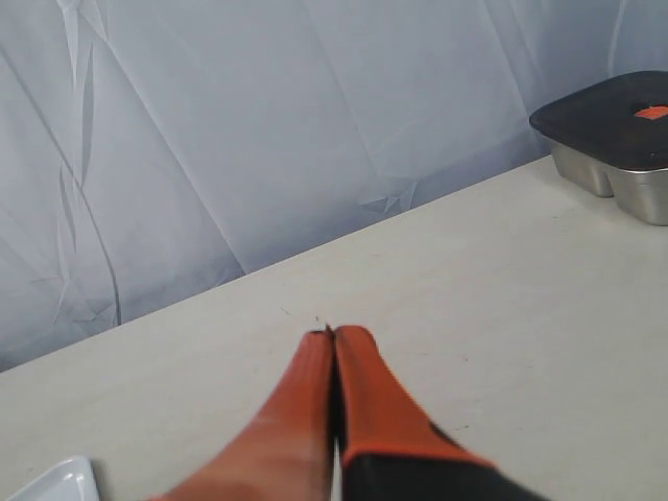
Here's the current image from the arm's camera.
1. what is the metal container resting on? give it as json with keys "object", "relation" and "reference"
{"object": "metal container", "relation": "on", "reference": "table"}
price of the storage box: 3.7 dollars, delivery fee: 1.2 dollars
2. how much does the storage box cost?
3.7 dollars
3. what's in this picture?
a pale tabletop in front of a wrinkled whitish sheet, with a black-lidded metal container on the right, part of a white object at the lower left, and orange-red gripper fingers at the bottom.
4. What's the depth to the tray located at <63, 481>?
About 0.469 meters.
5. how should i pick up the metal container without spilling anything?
keep it level, grip the metal sides
